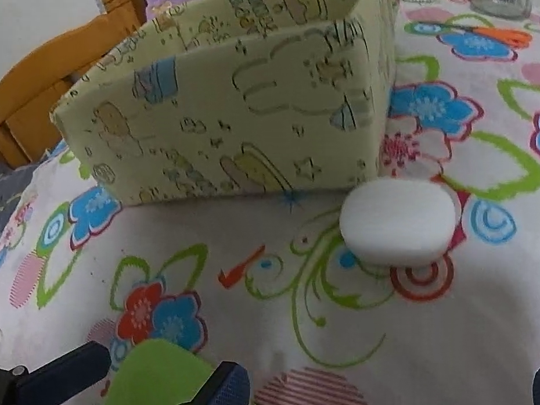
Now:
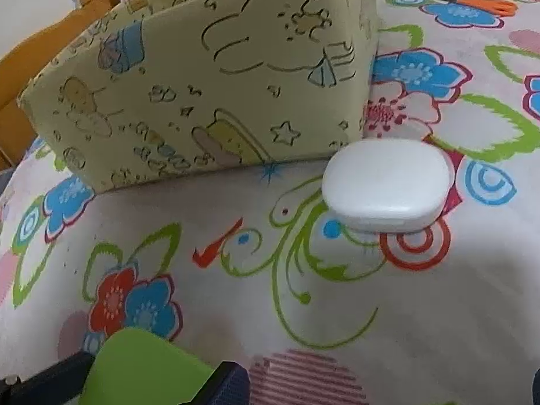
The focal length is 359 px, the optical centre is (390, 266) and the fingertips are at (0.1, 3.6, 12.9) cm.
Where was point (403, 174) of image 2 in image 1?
[413, 213]
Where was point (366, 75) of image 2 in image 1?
[383, 113]
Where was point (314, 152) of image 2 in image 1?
[333, 186]
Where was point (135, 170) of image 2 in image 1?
[163, 189]
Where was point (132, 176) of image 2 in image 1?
[160, 194]
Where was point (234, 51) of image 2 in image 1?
[262, 93]
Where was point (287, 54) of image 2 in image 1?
[311, 98]
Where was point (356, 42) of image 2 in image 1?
[374, 88]
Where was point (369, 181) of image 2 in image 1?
[382, 219]
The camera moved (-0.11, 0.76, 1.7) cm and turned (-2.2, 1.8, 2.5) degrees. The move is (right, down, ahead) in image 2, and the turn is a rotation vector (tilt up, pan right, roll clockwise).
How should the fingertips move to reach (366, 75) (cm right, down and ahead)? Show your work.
Match in image 1: (383, 113)
Lens distortion: too large to triangulate
Depth by eye ≈ 16.8 cm
Right of the camera ≈ -1.3 cm
Down from the camera ≈ -10.0 cm
Offset = (right, down, depth) − fingertips = (-1.3, -10.0, 16.8) − (0.1, 3.6, 12.9) = (-1.4, -13.6, 3.9) cm
Between the fingers? no
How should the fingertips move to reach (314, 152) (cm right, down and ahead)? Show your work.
Match in image 1: (333, 186)
Lens distortion: too large to triangulate
Depth by eye ≈ 16.6 cm
Right of the camera ≈ -3.7 cm
Down from the camera ≈ -5.5 cm
Offset = (right, down, depth) − fingertips = (-3.7, -5.5, 16.6) − (0.1, 3.6, 12.9) = (-3.8, -9.1, 3.7) cm
Between the fingers? no
